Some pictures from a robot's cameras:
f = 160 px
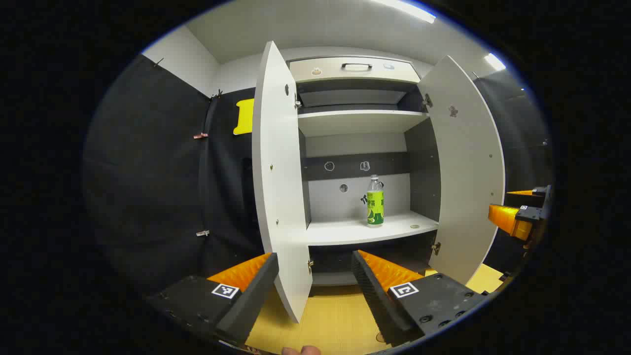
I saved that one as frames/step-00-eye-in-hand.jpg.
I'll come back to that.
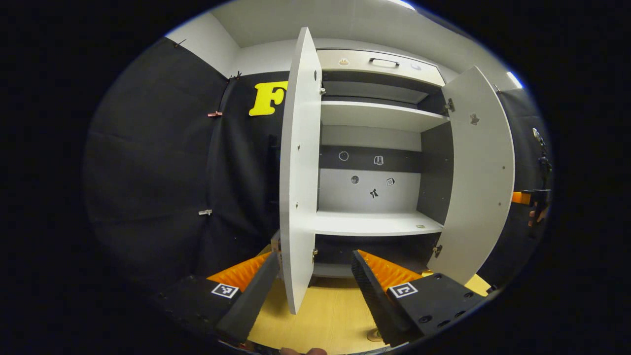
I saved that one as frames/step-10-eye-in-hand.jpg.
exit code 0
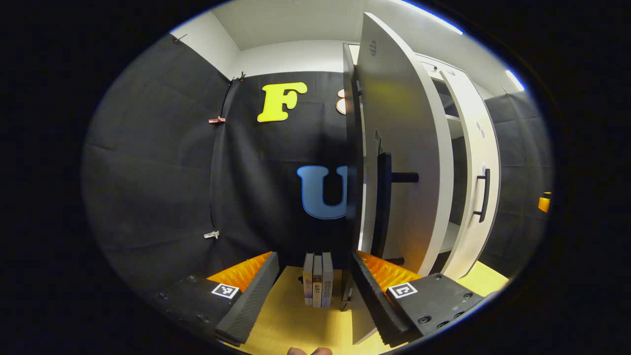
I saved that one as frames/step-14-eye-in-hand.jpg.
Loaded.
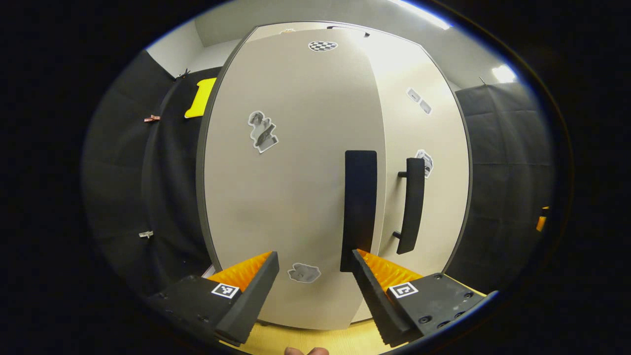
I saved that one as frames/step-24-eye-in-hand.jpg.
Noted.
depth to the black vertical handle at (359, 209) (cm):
14.0
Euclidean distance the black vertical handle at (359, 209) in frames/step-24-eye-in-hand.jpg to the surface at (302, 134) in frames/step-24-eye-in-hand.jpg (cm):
11.9
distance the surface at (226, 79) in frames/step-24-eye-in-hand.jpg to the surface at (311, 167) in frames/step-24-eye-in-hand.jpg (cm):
23.8
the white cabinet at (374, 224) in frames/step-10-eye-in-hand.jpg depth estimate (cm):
51.6
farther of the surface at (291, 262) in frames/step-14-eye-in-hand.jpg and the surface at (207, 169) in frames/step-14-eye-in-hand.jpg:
surface at (291, 262) in frames/step-14-eye-in-hand.jpg
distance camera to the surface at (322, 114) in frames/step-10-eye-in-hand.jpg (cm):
58.1
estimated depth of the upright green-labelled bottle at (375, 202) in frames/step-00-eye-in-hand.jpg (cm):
54.1
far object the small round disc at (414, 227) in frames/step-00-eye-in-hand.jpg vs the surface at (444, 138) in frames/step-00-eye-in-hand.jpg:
small round disc at (414, 227) in frames/step-00-eye-in-hand.jpg
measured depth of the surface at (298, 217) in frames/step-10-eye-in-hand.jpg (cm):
26.0
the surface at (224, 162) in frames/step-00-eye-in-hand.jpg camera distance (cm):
91.2
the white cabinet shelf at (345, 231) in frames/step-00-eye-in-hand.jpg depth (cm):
53.1
